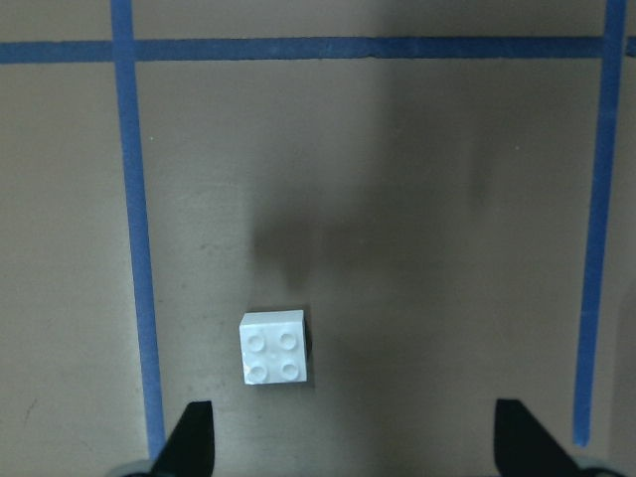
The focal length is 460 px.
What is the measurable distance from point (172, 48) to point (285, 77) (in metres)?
0.06

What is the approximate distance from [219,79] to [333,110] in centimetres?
5.7

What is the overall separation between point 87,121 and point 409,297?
183 millimetres

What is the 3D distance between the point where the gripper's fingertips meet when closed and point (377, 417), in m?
0.10

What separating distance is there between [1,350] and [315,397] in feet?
0.56

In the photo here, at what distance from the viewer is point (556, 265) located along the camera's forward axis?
0.24 meters

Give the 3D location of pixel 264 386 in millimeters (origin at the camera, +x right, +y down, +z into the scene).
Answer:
(-30, 79, 250)

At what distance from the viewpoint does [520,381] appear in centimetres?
24.9

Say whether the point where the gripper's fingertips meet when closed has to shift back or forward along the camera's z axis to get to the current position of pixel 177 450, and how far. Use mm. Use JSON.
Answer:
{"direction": "back", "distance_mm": 45}

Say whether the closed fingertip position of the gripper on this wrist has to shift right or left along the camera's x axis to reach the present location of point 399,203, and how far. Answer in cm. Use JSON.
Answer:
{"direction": "right", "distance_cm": 2.8}

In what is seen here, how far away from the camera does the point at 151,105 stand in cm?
22.3

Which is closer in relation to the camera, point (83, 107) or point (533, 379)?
point (83, 107)

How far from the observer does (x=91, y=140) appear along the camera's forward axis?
22.6cm

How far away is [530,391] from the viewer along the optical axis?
0.25 m

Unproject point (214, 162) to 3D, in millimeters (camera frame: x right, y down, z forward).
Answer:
(-53, -39, 228)

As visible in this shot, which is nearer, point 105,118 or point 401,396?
point 105,118

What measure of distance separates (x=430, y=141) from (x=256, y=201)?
0.09m

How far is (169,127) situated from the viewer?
0.738 feet

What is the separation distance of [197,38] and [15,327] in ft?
0.58

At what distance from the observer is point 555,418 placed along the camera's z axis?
0.828 feet

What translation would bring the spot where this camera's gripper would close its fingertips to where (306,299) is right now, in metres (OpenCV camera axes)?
(-0.020, -0.026, 0.081)

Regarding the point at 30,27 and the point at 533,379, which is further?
the point at 533,379

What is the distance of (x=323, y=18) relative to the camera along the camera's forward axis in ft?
0.71

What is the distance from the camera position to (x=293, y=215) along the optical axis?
23.3cm

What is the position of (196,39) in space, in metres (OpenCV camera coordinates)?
(-0.059, -0.095, 0.217)
